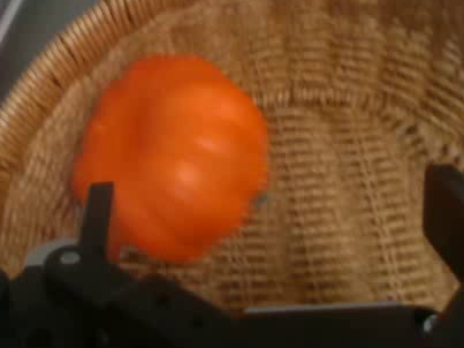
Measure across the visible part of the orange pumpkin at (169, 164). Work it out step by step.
Physical size ≈ 8.0 cm
Opposite edges: (102, 93), (232, 231)
Size in pixels = √((232 − 102)² + (231 − 93)²) = 190 px
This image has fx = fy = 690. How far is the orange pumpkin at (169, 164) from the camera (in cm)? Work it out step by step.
Distance from the camera = focal length × physical size ÷ size in pixels = 690 × 8.0 ÷ 190 = 29.1 cm
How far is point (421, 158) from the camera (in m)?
0.299
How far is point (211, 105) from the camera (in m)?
0.278
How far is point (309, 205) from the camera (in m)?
0.303
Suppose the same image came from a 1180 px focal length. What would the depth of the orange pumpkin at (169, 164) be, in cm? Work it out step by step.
Distance from the camera = focal length × physical size ÷ size in pixels = 1180 × 8.0 ÷ 190 = 49.7 cm
